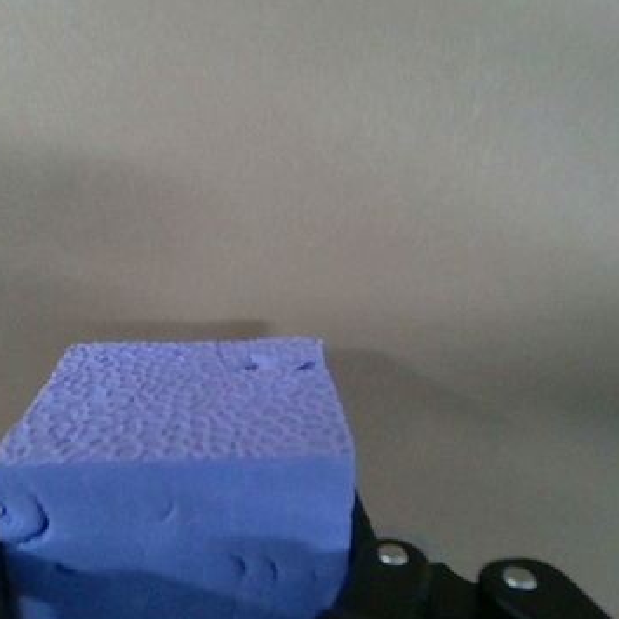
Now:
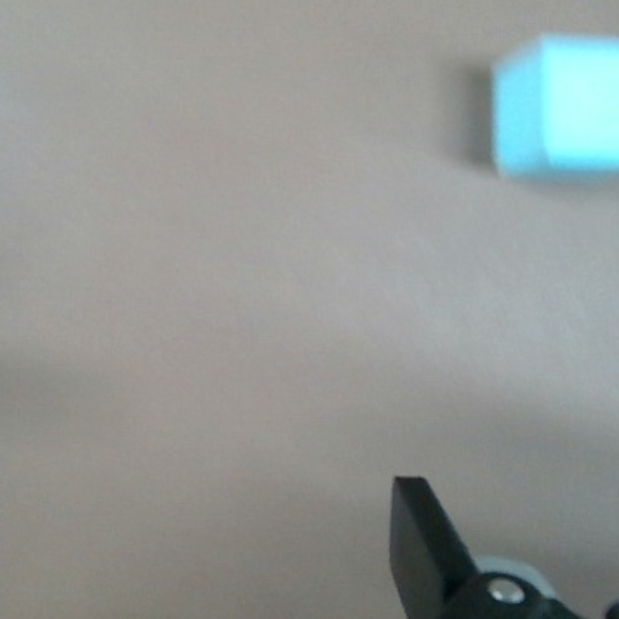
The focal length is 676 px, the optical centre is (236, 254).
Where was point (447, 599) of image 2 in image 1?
on the gripper
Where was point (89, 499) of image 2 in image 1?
out of view
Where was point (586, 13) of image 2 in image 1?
out of view
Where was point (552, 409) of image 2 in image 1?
out of view
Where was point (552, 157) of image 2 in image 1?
out of view
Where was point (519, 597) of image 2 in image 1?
on the gripper
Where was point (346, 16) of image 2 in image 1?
out of view
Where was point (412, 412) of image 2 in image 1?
out of view
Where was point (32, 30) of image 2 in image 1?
out of view
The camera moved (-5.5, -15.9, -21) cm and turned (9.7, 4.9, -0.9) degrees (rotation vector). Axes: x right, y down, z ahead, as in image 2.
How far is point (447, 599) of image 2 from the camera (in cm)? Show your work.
In image 1: it moves with the camera, so can't triangulate
Estimated depth ≈ 11.2 cm
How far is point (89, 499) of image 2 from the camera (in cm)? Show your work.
In image 1: out of view, so can't triangulate
Estimated depth ≈ 38.4 cm
